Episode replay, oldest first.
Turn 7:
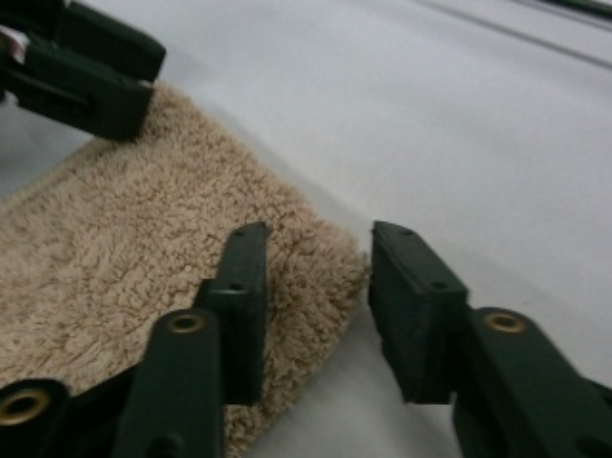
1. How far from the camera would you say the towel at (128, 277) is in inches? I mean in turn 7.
4.6 inches.
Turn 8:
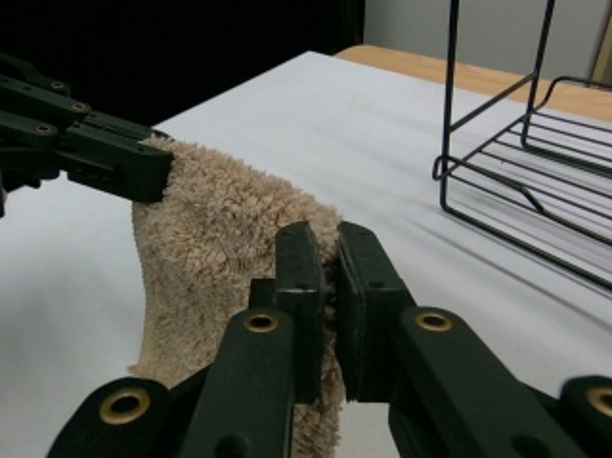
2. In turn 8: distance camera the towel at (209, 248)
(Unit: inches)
6.3 inches.
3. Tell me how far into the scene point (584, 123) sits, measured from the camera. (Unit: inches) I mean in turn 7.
5.8 inches.
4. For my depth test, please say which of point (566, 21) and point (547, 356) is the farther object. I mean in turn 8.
Point (566, 21).
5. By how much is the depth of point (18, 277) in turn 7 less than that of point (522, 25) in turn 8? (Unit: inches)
47.0 inches.
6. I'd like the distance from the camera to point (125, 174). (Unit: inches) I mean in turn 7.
6.1 inches.
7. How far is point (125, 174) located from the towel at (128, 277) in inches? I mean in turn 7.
2.1 inches.
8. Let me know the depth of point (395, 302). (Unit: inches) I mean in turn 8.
3.0 inches.
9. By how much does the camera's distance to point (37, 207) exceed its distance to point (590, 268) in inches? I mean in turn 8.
5.9 inches.
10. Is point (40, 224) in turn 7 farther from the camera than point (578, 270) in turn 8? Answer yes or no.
No.
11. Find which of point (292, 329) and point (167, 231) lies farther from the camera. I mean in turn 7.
Point (167, 231).
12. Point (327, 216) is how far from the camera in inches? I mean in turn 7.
5.6 inches.
